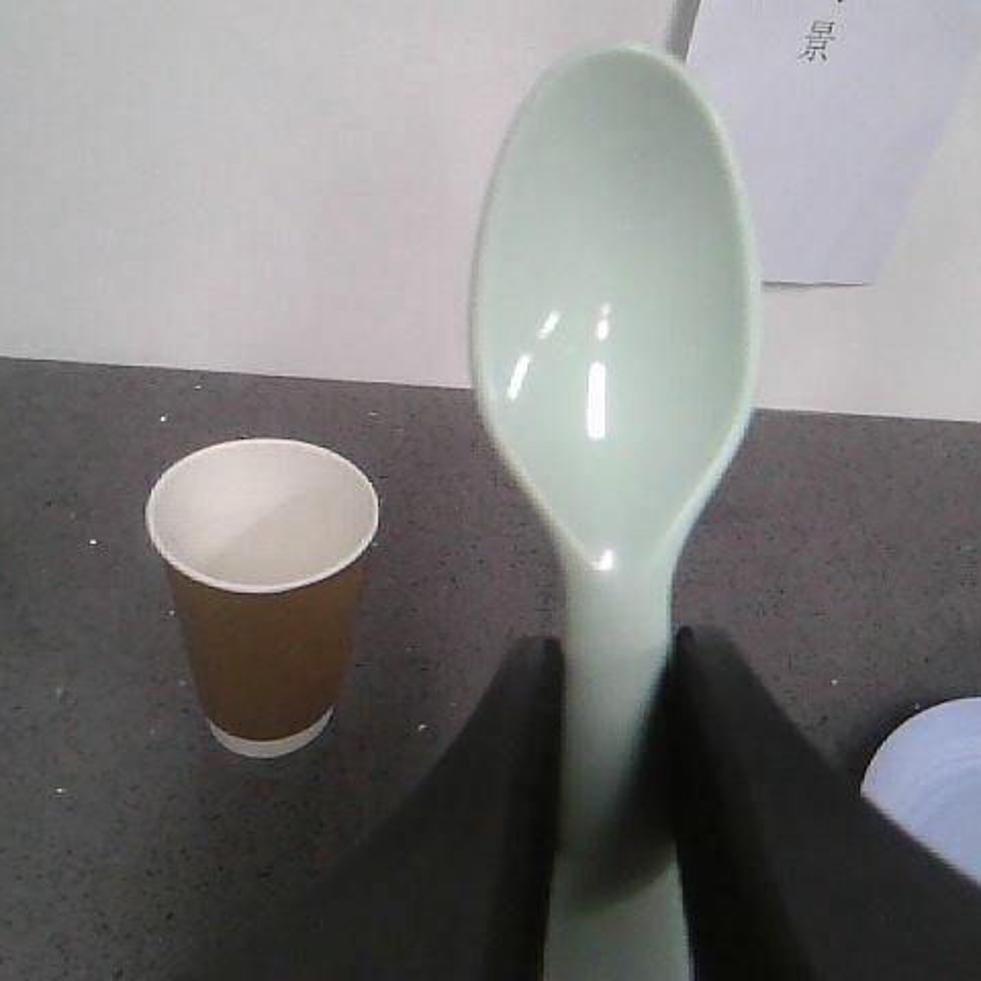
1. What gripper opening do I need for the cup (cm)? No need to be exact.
8
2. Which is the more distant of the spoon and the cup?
cup
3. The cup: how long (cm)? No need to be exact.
14
